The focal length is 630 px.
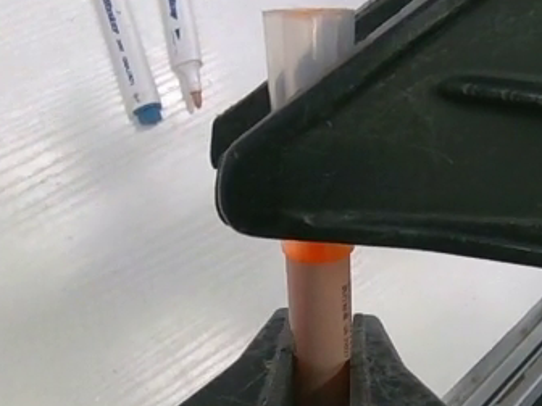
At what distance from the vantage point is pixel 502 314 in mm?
373

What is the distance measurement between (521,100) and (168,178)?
0.740 feet

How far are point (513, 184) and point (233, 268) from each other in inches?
8.71

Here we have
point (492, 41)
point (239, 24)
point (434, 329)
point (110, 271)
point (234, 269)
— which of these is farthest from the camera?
point (434, 329)

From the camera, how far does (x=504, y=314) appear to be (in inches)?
14.72

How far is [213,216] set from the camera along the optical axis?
0.994 feet

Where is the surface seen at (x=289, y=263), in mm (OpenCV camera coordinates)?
(3, 10, 106)

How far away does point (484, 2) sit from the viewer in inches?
3.26

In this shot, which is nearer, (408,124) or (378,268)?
(408,124)

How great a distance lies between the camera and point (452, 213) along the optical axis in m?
0.092

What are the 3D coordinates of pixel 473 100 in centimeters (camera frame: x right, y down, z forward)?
(2.8, -1.4, 8.7)

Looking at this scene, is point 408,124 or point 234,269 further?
point 234,269

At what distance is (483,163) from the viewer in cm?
8.9

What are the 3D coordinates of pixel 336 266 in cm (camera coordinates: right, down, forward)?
(1.1, 1.1, 10.5)

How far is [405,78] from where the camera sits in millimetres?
86

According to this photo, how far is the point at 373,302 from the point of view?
33.3cm

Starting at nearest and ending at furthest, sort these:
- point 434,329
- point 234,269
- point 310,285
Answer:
point 310,285
point 234,269
point 434,329

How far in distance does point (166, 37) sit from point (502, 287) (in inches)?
9.44

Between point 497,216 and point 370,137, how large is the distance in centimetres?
2.4

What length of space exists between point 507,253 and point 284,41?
0.045m

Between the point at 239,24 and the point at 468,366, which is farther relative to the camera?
the point at 468,366

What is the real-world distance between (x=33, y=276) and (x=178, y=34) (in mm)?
126

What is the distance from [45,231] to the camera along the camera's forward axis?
27.0 centimetres
